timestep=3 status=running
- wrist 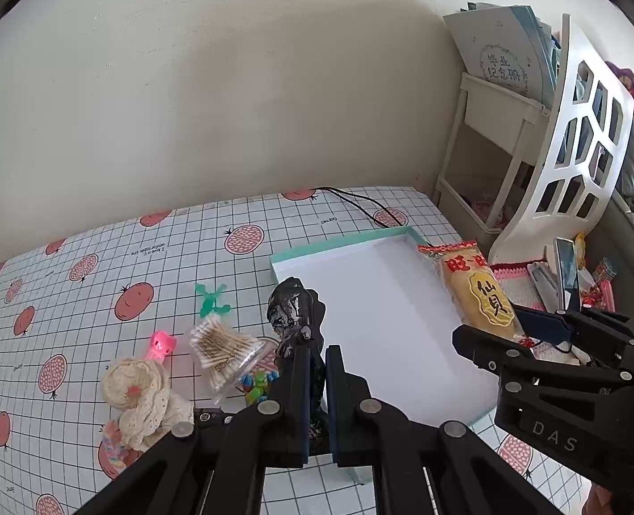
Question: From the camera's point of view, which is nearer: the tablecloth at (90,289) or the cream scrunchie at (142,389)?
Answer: In this photo, of the tablecloth at (90,289) and the cream scrunchie at (142,389), the one closer to the camera is the cream scrunchie.

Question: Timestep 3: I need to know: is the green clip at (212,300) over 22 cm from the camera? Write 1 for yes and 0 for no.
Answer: 1

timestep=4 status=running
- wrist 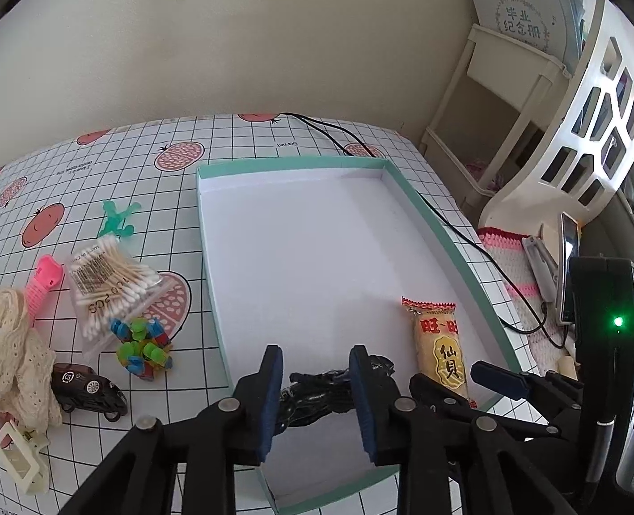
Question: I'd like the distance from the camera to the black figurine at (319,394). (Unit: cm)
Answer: In this image, the depth of the black figurine at (319,394) is roughly 13.0 cm.

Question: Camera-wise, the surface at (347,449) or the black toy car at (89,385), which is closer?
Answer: In this photo, of the surface at (347,449) and the black toy car at (89,385), the one closer to the camera is the black toy car at (89,385).

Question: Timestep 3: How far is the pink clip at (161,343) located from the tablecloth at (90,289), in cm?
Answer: The distance separating the pink clip at (161,343) and the tablecloth at (90,289) is roughly 22.6 cm.

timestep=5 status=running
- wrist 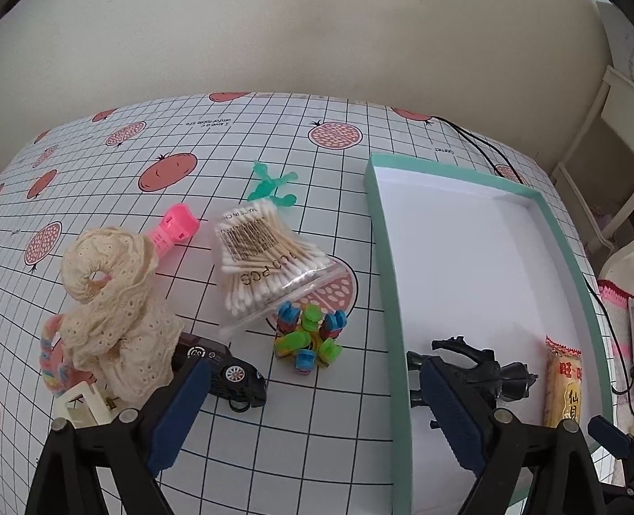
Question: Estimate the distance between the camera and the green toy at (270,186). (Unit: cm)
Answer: The green toy at (270,186) has a depth from the camera of 23.1 cm.

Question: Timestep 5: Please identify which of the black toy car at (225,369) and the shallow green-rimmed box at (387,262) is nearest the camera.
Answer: Looking at the black toy car at (225,369) and the shallow green-rimmed box at (387,262), the camera sits closer to the black toy car.

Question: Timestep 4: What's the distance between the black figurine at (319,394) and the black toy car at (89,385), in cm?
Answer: The black toy car at (89,385) lies at a distance from the black figurine at (319,394) of about 14.2 cm.

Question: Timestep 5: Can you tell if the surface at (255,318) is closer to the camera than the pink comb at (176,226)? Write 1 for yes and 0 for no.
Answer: 1

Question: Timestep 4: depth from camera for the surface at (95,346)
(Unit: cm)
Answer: The camera depth at the surface at (95,346) is 13.6 cm.

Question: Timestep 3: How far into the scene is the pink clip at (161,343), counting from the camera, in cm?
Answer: By my estimate, the pink clip at (161,343) is 26.0 cm from the camera.

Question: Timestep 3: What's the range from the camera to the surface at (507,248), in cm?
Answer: The surface at (507,248) has a depth from the camera of 39.2 cm.

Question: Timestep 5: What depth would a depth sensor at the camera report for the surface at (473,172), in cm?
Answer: The range from the camera to the surface at (473,172) is 25.0 cm.

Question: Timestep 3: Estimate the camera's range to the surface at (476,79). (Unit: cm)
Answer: Seen from the camera, the surface at (476,79) lies at a depth of 39.8 cm.

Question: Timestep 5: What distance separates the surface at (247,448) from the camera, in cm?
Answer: The photo places the surface at (247,448) at a depth of 12.8 cm.

